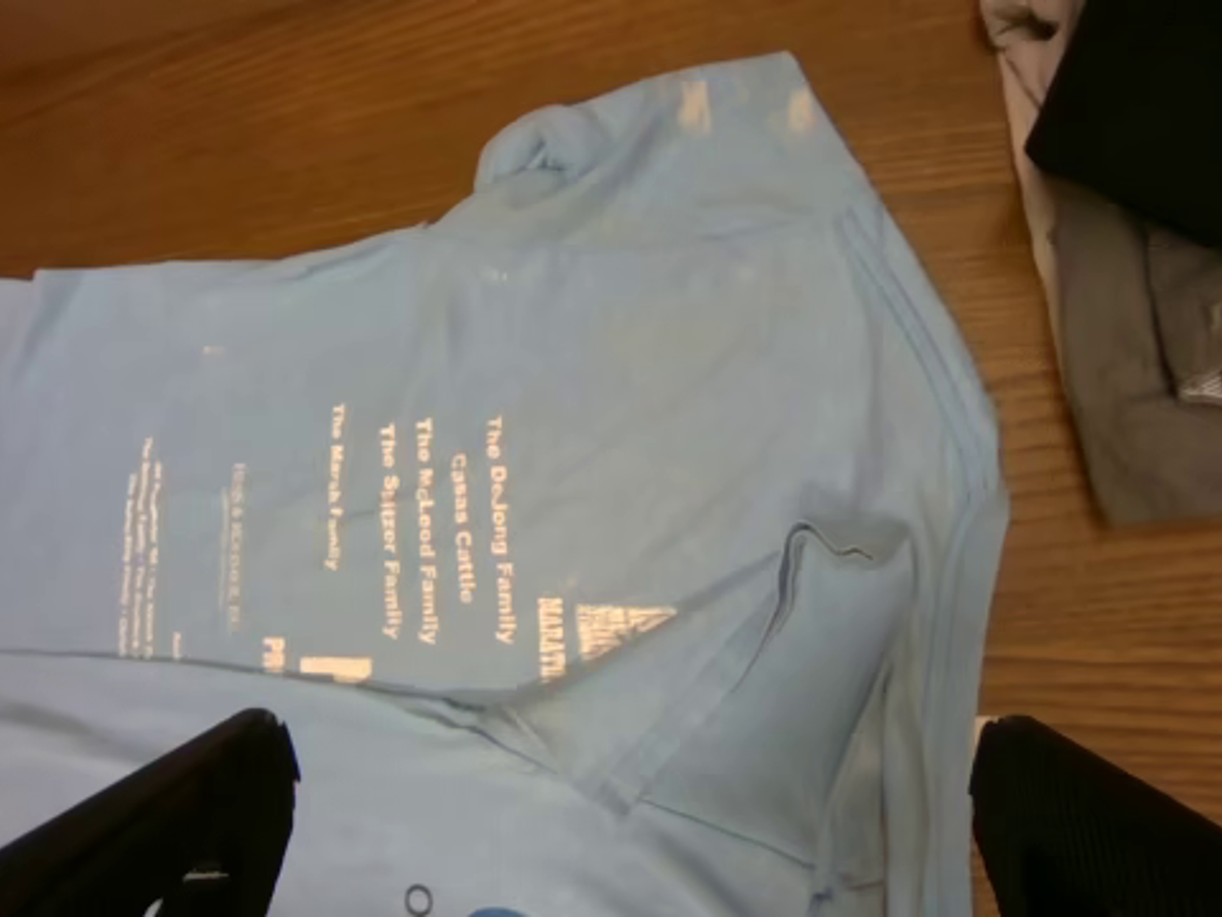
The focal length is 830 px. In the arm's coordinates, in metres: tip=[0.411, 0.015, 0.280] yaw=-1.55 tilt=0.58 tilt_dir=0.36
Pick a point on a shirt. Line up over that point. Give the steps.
Shirt: at (665, 383)
Spot straight below the gripper: (770, 605)
Error right in the picture: about -0.049 m
Error up in the picture: about 0.105 m
Picture right, in the arm's axes = (cos(yaw), sin(yaw)) = (cos(-1.55), sin(-1.55)) = (0.021, -1.000)
Picture up, in the arm's axes = (-sin(yaw), cos(yaw)) = (1.000, 0.021)
Move = error right * picture right + error up * picture up = -0.049 * (0.021, -1.000) + 0.105 * (1.000, 0.021) = (0.104, 0.051) m
Goal = tip + move = (0.411, 0.015) + (0.104, 0.051) = (0.515, 0.066) m
Length of the move = sqrt(0.104^2 + 0.051^2) = 0.116 m
Lined up before the move (within 0.02 m)? 0.116 >= 0.02, so no
